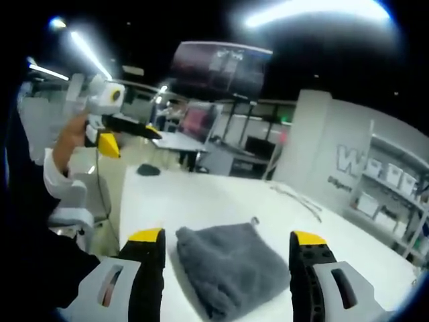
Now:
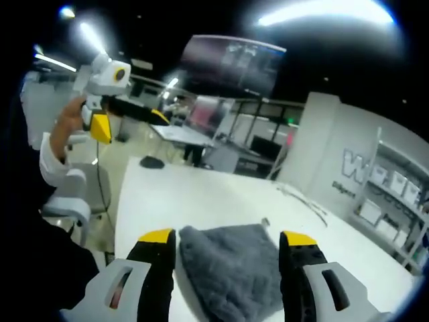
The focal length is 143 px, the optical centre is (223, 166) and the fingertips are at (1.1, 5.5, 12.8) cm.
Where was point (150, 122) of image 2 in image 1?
[145, 136]
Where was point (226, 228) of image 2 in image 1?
[218, 227]
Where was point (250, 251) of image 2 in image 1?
[240, 246]
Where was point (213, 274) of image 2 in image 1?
[206, 268]
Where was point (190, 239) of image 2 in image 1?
[186, 238]
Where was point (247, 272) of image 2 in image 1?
[237, 265]
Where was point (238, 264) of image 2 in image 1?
[228, 258]
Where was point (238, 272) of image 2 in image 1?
[228, 265]
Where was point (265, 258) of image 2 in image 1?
[254, 252]
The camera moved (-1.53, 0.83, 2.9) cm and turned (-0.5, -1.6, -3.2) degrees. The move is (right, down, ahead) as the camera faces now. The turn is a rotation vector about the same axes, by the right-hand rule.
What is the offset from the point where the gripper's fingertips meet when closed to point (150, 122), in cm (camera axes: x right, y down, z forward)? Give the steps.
Same point in image 1: (145, 136)
Lens distortion: too large to triangulate
Depth by eye ~ 24.8 cm
Right of the camera ~ -14.5 cm
Down from the camera ~ -8.7 cm
Offset = (right, down, depth) - fingertips = (-14.5, -8.7, 24.8) - (1.1, 5.5, 12.8) = (-15.6, -14.2, 12.0) cm
Between the fingers? no
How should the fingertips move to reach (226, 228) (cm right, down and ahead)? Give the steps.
Same point in image 1: (218, 227)
Lens distortion: small
Without the rotation = (218, 227) rotated by (0.5, 1.6, 3.2) degrees = (219, 225)
Shift in x = 219 - 226 = -7 px, too small to triangulate
Depth by eye ~ 24.0 cm
Right of the camera ~ 0.5 cm
Down from the camera ~ 11.2 cm
Offset = (right, down, depth) - fingertips = (0.5, 11.2, 24.0) - (1.1, 5.5, 12.8) = (-0.6, 5.7, 11.2) cm
Between the fingers? no
